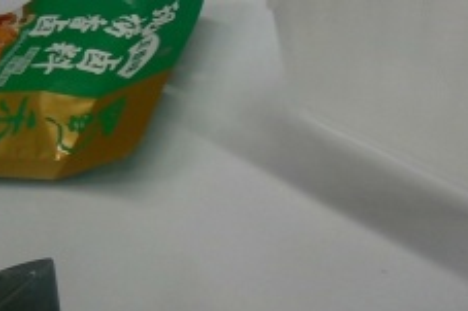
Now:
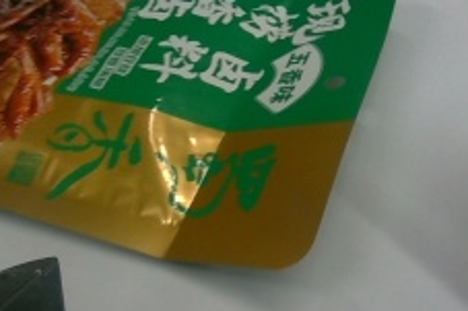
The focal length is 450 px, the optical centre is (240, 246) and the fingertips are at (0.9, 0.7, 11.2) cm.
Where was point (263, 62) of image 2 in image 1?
[122, 51]
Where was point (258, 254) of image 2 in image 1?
[112, 155]
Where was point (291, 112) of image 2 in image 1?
[137, 75]
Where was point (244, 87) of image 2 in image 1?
[109, 69]
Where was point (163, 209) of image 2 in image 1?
[53, 151]
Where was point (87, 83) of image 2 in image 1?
out of view
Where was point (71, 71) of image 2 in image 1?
out of view
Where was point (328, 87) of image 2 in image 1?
[161, 55]
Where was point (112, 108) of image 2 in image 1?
[12, 95]
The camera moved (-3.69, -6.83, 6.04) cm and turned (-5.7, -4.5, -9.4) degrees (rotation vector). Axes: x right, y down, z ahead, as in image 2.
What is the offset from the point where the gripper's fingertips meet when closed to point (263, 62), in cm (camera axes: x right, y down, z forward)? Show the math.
In image 1: (122, 51)
Lens distortion: small
Without the rotation = (122, 51) rotated by (5.7, 4.5, 9.4) degrees = (192, -16)
Parallax in y = -16 − 62 = -78 px
Pixels from centre = -16 − 246 = -262 px
Depth = (focal length × move down − pixels from centre × move ahead) / parallax = (450 × (-6.83) − (-262) × 6.04) / (-78) = (-3073.5 − (-1582.48)) / (-78) = -1491.02 / (-78) = 19.1 cm
Right of the camera = (x − centre x) × depth / focal length = (263 − 240) × 19.1 / 450 = 1.0 cm
Down from the camera = (y − centre y) × depth / focal length = (62 − 246) × 19.1 / 450 = -7.8 cm
Offset = (right, down, depth) − fingertips = (1.0, -7.8, 19.1) − (0.9, 0.7, 11.2) = (0.1, -8.5, 7.9) cm
If I closed now, would that point be between the fingertips? no
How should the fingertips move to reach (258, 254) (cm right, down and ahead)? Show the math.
In image 1: (112, 155)
Lens distortion: small
Without the rotation = (112, 155) rotated by (5.7, 4.5, 9.4) degrees = (167, 92)
Parallax in y = 92 − 254 = -162 px
Pixels from centre = 92 − 246 = -154 px
Depth = (focal length × move down − pixels from centre × move ahead) / parallax = (450 × (-6.83) − (-154) × 6.04) / (-162) = (-3073.5 − (-930.16)) / (-162) = -2143.34 / (-162) = 13.2 cm
Right of the camera = (x − centre x) × depth / focal length = (258 − 240) × 13.2 / 450 = 0.5 cm
Down from the camera = (y − centre y) × depth / focal length = (254 − 246) × 13.2 / 450 = 0.2 cm
Offset = (right, down, depth) − fingertips = (0.5, 0.2, 13.2) − (0.9, 0.7, 11.2) = (-0.4, -0.5, 2.0) cm
If I closed now, would that point be between the fingertips? no
